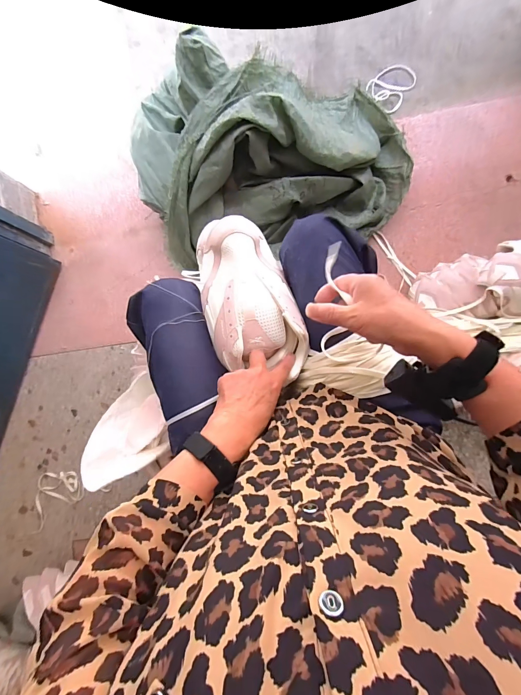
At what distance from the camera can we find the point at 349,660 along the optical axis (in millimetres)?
141

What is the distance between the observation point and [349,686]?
133mm

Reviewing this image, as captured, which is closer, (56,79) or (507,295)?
(507,295)

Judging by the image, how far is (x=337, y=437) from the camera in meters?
0.341

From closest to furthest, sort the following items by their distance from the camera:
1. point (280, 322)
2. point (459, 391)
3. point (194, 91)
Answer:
point (459, 391)
point (280, 322)
point (194, 91)

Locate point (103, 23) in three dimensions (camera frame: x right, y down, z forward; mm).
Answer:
(-525, -1084, 1072)

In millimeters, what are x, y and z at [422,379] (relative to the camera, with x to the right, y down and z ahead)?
(160, 32, 315)

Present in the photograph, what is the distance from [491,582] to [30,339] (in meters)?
1.115

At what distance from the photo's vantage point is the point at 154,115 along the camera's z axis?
815mm

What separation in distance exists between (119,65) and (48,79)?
0.276 m

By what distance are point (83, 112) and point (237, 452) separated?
4.156 ft

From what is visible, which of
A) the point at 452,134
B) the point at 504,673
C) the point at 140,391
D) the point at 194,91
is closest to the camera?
the point at 504,673

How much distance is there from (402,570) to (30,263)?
1.039 m

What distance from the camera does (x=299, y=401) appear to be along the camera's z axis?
409 mm

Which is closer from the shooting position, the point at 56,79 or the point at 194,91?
the point at 194,91

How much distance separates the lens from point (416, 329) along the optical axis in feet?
0.916

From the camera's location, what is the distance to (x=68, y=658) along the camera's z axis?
8.04 inches

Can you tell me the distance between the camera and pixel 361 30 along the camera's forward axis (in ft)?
3.090

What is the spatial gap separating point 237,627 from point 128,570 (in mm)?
135

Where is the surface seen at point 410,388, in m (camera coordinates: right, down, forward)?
(0.152, 0.042, 0.325)

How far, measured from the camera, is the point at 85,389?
0.948 metres

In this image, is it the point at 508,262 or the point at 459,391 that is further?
the point at 508,262

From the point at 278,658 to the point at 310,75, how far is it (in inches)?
49.22
